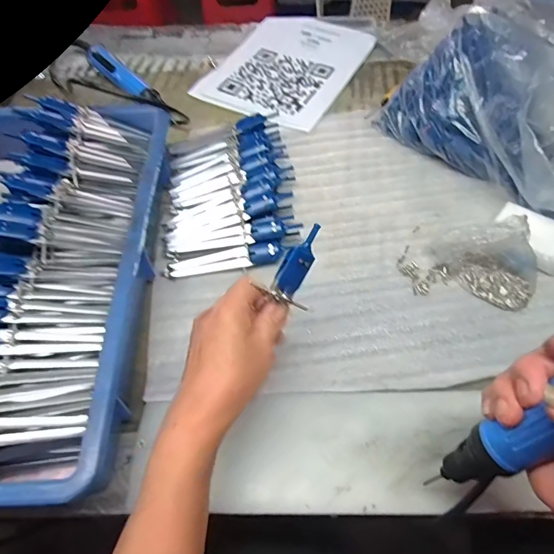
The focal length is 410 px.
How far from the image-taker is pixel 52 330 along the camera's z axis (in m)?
0.359

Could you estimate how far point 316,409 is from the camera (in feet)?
1.168

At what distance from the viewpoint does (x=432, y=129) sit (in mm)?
521

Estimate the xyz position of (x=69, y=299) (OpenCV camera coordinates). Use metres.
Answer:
(-0.192, 0.021, 0.378)

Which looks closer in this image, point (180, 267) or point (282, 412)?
point (282, 412)

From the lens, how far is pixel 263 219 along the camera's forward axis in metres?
0.455

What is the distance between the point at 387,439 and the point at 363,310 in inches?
5.00

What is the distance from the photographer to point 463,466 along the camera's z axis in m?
0.269

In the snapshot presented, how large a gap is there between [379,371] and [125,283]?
24.0cm

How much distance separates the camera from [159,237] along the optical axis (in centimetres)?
47.6

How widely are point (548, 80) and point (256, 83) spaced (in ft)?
1.357

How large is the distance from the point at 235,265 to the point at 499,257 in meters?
0.277

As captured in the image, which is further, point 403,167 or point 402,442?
point 403,167

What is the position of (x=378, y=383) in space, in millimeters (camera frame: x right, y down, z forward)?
(92, 96, 368)

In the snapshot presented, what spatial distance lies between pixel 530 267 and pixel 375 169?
227 mm

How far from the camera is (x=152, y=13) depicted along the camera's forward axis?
1.969 m

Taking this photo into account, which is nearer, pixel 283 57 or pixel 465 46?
pixel 465 46

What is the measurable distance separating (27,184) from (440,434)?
444 mm

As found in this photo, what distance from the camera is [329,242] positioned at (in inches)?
18.40

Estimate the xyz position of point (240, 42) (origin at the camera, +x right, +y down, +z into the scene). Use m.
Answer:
(-0.066, -0.421, 0.734)

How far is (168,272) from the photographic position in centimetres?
44.5

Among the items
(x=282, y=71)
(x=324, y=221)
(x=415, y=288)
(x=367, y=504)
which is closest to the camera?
(x=367, y=504)

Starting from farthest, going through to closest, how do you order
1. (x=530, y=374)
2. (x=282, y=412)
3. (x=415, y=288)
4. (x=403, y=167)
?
(x=403, y=167)
(x=415, y=288)
(x=282, y=412)
(x=530, y=374)
